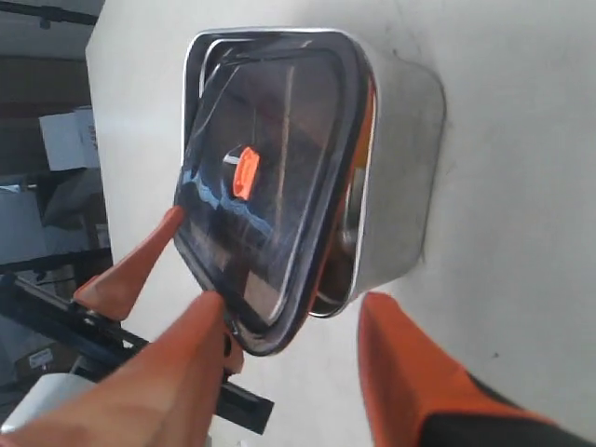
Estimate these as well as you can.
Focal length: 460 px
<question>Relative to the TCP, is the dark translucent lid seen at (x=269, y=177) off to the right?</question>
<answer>nope</answer>
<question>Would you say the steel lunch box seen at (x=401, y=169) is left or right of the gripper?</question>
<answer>From what I can see, right.</answer>
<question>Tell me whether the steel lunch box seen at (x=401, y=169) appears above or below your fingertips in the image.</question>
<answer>The steel lunch box seen at (x=401, y=169) appears above the fingertips in the image.</answer>
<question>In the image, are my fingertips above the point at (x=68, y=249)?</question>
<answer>Nope.</answer>
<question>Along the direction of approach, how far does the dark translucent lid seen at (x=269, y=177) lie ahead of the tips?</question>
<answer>About 12.2 cm along the axis.</answer>
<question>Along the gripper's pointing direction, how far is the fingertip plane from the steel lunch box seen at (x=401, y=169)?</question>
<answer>About 12.4 cm, forward only.</answer>
